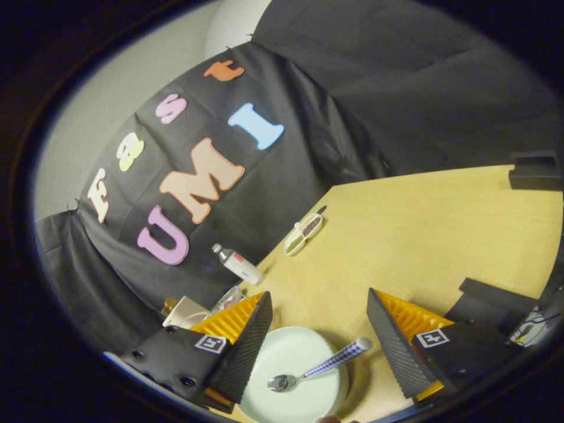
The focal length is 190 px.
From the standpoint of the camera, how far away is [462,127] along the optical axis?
0.376m

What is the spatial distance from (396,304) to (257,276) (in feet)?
1.682

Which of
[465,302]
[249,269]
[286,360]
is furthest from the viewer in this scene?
[249,269]

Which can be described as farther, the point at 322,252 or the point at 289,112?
the point at 289,112

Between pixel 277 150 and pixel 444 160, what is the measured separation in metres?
0.768

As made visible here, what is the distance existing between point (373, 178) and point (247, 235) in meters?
0.700

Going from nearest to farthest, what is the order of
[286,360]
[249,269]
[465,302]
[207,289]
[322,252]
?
[465,302], [286,360], [322,252], [249,269], [207,289]

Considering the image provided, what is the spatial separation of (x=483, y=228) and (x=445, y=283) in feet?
0.275

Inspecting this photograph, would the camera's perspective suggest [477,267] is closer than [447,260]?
Yes

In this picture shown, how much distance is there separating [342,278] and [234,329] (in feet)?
0.717

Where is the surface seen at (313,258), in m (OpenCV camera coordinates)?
(0.068, 0.122, 0.417)

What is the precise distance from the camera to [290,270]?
46.3 cm

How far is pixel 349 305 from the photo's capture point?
20.2 centimetres

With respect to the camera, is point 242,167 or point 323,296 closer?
point 323,296

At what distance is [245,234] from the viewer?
0.955m

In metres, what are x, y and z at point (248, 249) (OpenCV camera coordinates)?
(-0.176, 0.222, 0.964)

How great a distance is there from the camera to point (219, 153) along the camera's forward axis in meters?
0.926

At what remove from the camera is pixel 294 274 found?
42.2cm

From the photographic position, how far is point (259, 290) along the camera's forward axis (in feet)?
1.681

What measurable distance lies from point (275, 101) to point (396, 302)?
107.8cm

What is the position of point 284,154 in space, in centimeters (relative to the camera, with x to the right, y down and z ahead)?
(0.1, -31.6, 90.2)

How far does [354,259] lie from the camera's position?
0.943ft

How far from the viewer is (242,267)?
0.556 meters
